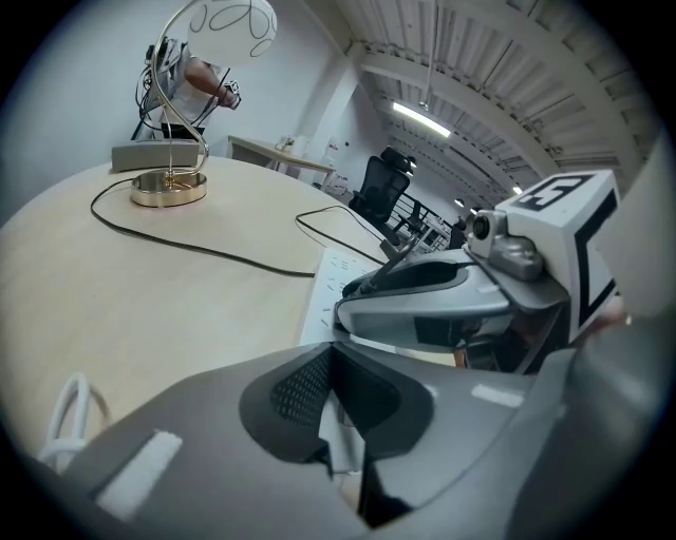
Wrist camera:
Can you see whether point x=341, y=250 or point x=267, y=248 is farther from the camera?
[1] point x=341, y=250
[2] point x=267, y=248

1

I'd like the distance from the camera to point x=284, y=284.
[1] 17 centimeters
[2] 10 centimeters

1

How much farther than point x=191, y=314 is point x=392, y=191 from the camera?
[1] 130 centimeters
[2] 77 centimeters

1

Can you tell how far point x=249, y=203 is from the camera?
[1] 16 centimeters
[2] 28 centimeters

2

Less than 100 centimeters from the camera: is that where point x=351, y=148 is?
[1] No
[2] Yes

1

